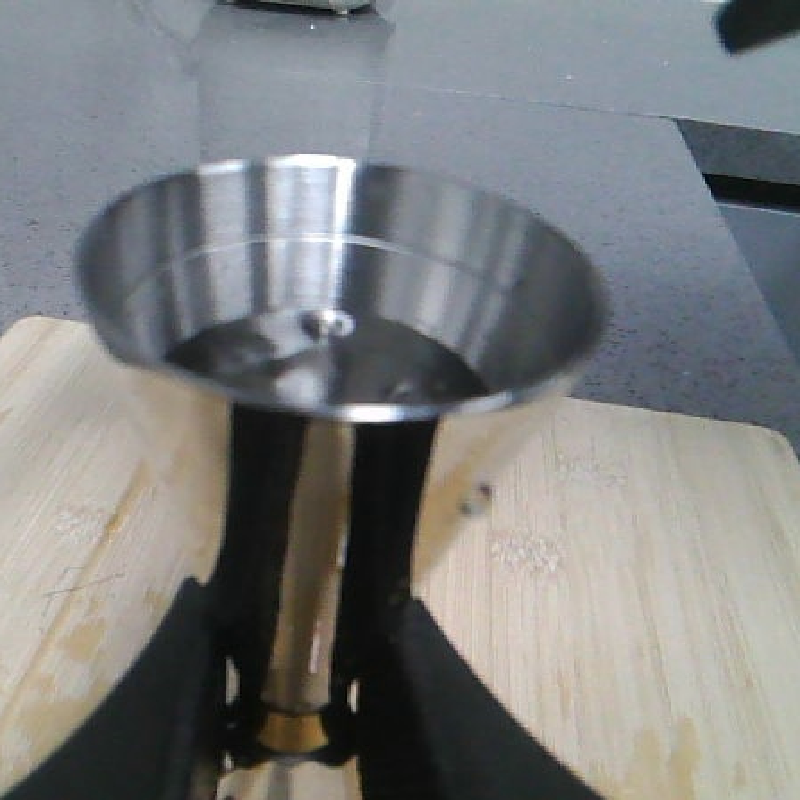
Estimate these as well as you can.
Q1. How far the fingers are from the jigger at x=344, y=335?
A1. Right now, the jigger at x=344, y=335 is 0.042 m from the gripper tips.

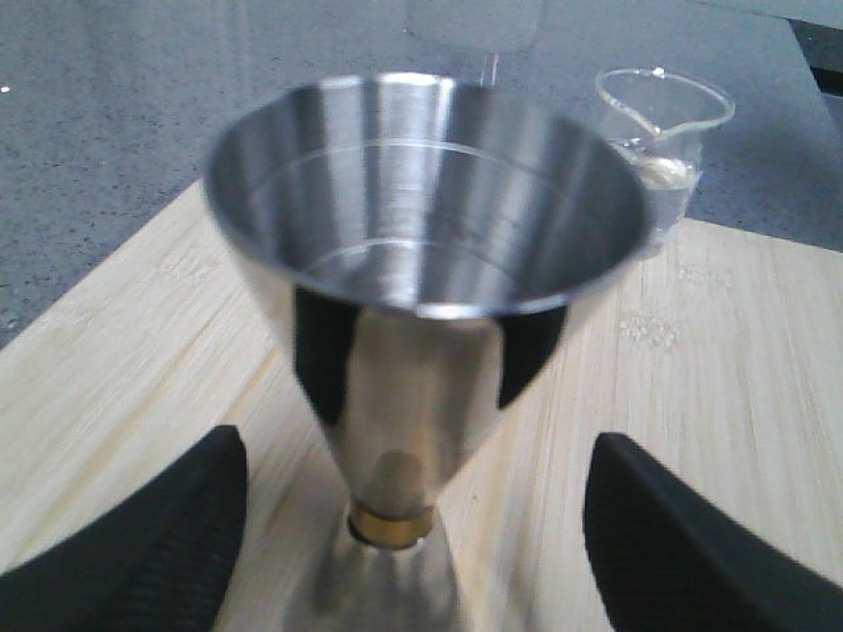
Q2. How far the fingers are from the jigger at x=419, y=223?
A2. Right now, the jigger is 0.048 m from the gripper tips.

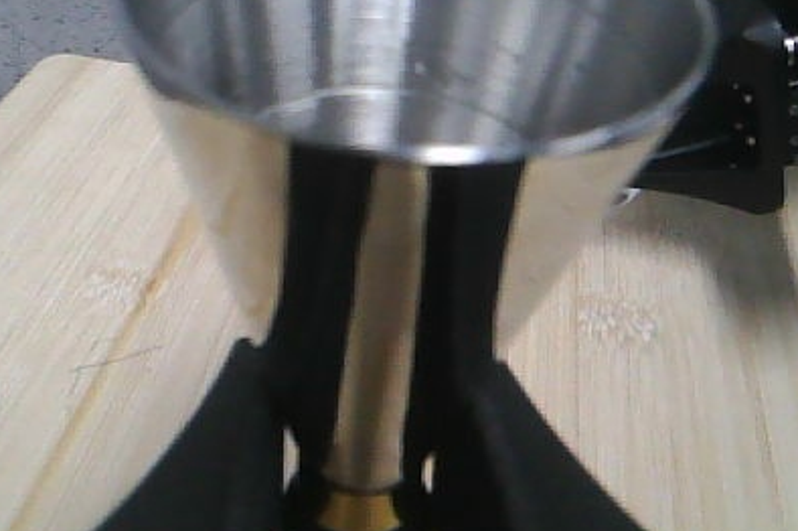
Q3. How far the fingers are from the jigger at x=414, y=67?
A3. Right now, the jigger at x=414, y=67 is 0.041 m from the gripper tips.

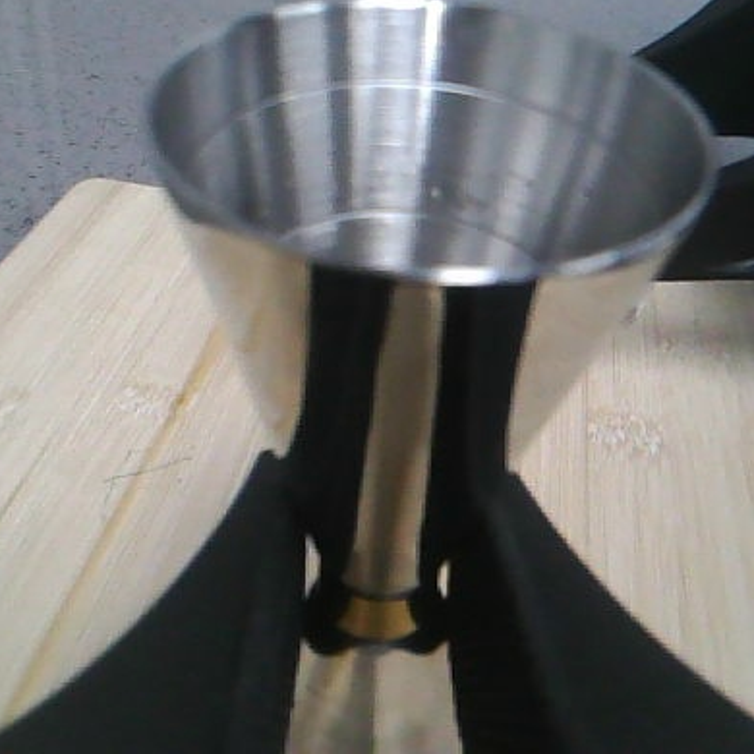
Q4. How far the fingers are from the jigger at x=430, y=194?
A4. Right now, the jigger at x=430, y=194 is 0.040 m from the gripper tips.

